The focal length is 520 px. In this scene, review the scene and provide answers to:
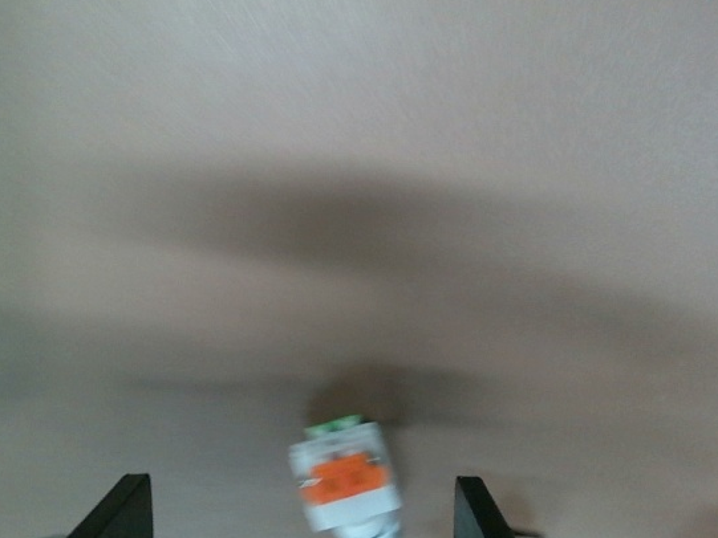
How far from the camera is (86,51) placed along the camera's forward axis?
17.8 cm

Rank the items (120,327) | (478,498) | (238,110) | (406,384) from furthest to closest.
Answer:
(406,384) → (120,327) → (238,110) → (478,498)

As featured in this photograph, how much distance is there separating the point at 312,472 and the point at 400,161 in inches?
5.50

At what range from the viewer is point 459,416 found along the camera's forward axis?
9.86 inches

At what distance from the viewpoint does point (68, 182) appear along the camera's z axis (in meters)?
0.194

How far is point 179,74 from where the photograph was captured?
0.184 metres

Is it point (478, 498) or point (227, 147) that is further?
point (227, 147)

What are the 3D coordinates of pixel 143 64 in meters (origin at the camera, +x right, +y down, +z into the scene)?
(-0.076, -0.073, 0.181)

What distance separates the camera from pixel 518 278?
8.90 inches

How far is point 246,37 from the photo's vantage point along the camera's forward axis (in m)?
0.182

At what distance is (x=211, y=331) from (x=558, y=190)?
15.7cm

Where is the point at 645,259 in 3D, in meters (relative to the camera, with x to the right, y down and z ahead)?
(0.124, -0.004, 0.228)

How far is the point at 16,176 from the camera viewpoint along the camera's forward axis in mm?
191

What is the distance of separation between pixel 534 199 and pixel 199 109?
135mm

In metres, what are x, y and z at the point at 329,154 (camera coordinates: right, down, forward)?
(-0.011, -0.044, 0.199)

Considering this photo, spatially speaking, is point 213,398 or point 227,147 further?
point 213,398

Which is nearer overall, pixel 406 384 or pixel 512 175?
pixel 512 175

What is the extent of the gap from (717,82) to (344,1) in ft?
0.473

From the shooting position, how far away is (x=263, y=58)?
0.185 m

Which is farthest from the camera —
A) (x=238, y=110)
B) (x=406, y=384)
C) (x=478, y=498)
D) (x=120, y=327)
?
(x=406, y=384)

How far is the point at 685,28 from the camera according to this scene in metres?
0.194

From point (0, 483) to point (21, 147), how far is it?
168mm

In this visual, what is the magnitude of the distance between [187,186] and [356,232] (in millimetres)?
69
